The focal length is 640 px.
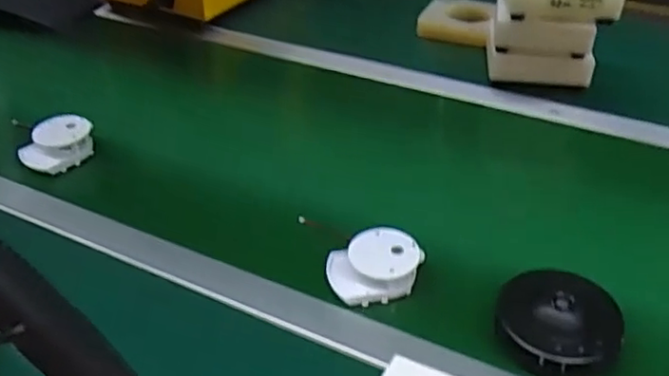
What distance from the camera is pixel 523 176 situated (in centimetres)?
103.3

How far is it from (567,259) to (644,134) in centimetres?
30.3

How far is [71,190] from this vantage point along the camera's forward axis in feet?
2.44

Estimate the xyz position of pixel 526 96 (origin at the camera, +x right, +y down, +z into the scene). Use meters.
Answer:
(0.263, -0.125, 0.877)

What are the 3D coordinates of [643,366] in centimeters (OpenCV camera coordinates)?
(47.9, 27.7, 99.2)

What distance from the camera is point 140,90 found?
3.800 ft

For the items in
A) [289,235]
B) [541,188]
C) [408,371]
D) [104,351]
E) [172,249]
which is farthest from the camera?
[541,188]

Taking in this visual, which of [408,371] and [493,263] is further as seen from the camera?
[493,263]

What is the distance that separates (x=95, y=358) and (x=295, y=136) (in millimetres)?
701

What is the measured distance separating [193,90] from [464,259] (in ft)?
1.79

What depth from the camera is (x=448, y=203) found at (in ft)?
3.40

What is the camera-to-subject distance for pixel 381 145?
1.02m

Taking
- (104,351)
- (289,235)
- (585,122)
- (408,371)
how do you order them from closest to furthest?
(104,351) < (408,371) < (585,122) < (289,235)

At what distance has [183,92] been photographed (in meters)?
1.12

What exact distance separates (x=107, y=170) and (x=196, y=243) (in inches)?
5.77

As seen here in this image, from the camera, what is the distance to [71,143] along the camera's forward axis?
29.69 inches

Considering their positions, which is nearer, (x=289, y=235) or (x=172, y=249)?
(x=172, y=249)

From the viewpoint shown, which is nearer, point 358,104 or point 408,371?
point 408,371

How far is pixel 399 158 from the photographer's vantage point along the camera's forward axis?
3.362 ft

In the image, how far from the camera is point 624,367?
1.01m

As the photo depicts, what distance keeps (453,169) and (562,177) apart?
0.561 ft

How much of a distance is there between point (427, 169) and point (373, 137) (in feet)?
0.33

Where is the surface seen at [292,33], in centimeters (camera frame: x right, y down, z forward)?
(-7.0, -25.6, 106.2)
